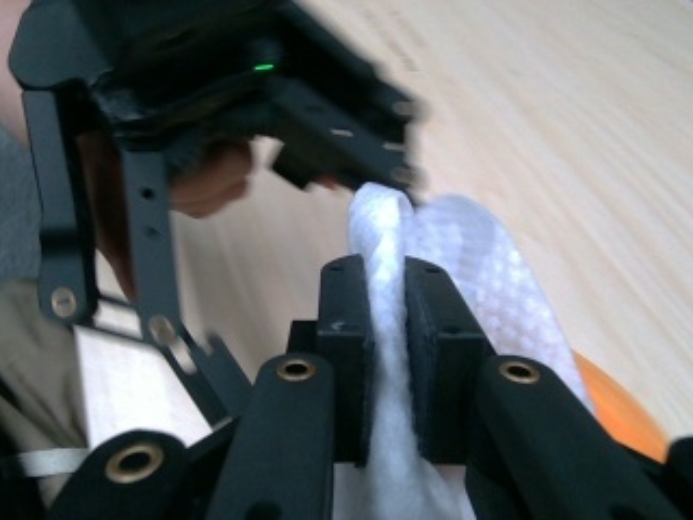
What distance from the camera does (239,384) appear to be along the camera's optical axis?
0.388 ft

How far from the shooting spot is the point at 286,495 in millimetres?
47

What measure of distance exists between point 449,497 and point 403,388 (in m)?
0.02

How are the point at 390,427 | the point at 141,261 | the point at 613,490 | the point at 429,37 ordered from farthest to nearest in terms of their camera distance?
the point at 429,37 > the point at 141,261 > the point at 390,427 > the point at 613,490

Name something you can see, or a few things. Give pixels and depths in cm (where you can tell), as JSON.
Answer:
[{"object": "ball", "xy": [609, 408]}, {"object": "white wet wipe", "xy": [479, 269], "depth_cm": 13.5}]

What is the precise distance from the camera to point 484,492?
0.07 meters

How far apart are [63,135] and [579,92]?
37.8cm

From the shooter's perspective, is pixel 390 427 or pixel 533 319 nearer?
pixel 390 427

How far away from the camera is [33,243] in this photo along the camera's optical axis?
101.6 cm

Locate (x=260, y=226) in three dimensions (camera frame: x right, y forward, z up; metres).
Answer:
(-0.050, 0.271, 0.019)

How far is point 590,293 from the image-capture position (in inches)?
10.42

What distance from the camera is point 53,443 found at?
0.880 feet

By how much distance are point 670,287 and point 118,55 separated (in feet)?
0.97

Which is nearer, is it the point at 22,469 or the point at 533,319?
the point at 533,319

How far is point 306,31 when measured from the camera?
0.13 meters

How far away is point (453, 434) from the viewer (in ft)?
0.25

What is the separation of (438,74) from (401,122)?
25.4cm

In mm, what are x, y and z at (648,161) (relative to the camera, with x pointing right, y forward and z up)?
(211, 334, 69)
